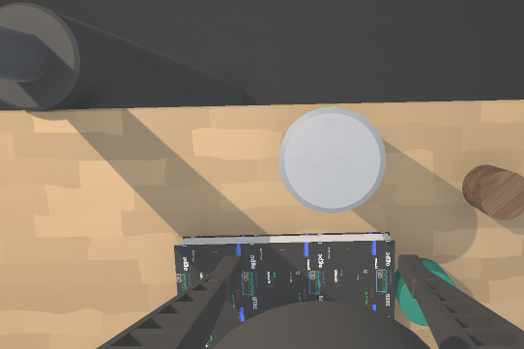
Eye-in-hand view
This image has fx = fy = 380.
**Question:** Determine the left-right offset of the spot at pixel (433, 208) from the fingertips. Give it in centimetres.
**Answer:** About 10.8 centimetres right.

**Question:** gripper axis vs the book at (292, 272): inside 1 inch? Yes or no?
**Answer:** no

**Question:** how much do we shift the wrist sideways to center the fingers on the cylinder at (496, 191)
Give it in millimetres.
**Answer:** Looks like 147 millimetres right.

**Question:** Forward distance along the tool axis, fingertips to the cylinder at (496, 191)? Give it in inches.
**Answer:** 6.0 inches from the fingertips.

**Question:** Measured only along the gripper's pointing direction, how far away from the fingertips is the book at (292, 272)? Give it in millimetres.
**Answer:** 165 millimetres forward.

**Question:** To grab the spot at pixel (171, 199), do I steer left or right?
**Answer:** Going by the photo, left.

